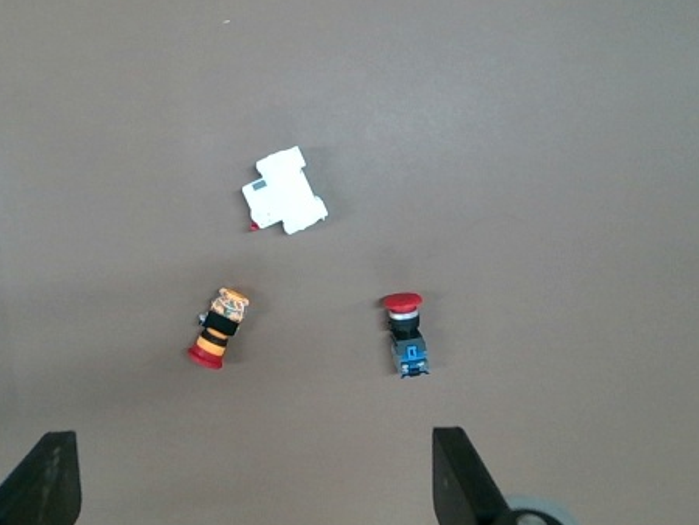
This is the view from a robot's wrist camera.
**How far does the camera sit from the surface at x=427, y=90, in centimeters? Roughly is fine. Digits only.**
60

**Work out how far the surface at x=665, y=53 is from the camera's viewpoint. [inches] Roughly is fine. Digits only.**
24

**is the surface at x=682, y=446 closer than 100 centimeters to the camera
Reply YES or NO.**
YES.

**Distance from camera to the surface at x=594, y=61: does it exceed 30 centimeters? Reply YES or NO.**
YES.

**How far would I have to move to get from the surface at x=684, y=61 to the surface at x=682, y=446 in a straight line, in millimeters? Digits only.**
402

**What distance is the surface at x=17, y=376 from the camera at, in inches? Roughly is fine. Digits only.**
24

